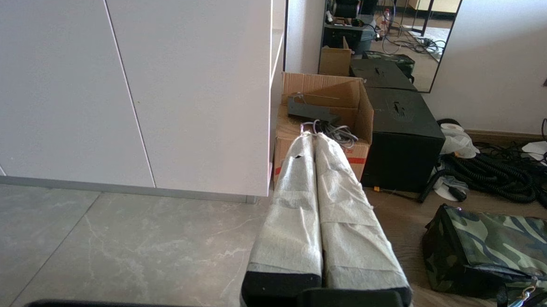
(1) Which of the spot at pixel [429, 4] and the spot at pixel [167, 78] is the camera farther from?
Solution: Between the spot at pixel [429, 4] and the spot at pixel [167, 78], the more distant from the lens is the spot at pixel [429, 4].
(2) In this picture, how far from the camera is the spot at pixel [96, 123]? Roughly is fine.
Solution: Along the camera's viewing axis, the spot at pixel [96, 123] is 33 inches out.
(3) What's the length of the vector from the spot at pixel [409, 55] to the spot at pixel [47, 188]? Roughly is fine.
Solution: Taking depth into account, the spot at pixel [409, 55] and the spot at pixel [47, 188] are 58 inches apart.
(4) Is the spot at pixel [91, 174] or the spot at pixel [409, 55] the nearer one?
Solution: Comparing the spot at pixel [91, 174] and the spot at pixel [409, 55], the smaller distance from the camera belongs to the spot at pixel [91, 174].
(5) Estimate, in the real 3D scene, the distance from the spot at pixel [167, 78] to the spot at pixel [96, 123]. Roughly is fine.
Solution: The segment joining the spot at pixel [167, 78] and the spot at pixel [96, 123] has a length of 10 inches.
